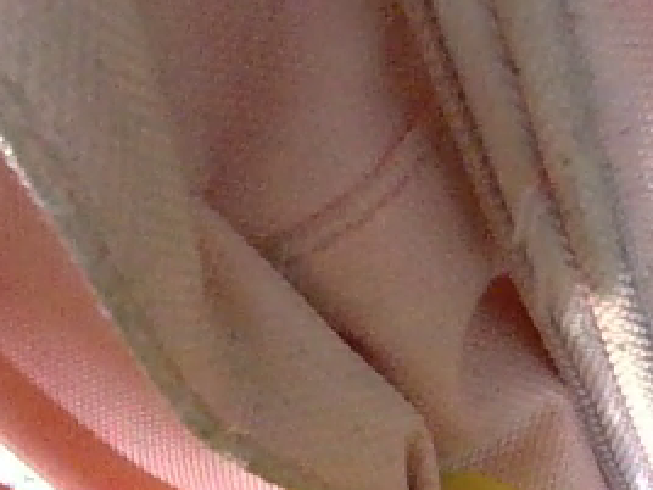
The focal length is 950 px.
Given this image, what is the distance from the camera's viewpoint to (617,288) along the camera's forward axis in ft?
0.304

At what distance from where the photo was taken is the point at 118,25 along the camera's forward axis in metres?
0.073

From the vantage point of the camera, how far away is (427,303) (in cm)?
9.4

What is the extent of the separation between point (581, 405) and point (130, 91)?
59mm

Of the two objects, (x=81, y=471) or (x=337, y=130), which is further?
(x=81, y=471)

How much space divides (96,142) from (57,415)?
0.045 meters

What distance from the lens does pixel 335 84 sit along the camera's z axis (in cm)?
8.8

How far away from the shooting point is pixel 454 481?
0.291 feet

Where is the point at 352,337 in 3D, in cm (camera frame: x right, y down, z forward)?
(0.3, 0.9, 9.3)

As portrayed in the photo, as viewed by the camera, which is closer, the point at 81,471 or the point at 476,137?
the point at 476,137

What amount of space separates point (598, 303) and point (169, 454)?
0.049 metres

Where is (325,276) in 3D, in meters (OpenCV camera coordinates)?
(0.000, 0.003, 0.090)

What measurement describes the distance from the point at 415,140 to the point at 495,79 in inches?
0.44

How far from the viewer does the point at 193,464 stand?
10.7 centimetres

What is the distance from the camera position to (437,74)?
3.36 inches

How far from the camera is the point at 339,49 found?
8.7cm

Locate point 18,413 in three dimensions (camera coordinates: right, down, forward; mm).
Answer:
(-33, 18, 107)

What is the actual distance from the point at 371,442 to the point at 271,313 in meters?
0.014

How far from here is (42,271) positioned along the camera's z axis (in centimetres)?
9.6

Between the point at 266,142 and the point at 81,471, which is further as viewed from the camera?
the point at 81,471

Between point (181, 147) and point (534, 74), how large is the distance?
0.104 feet
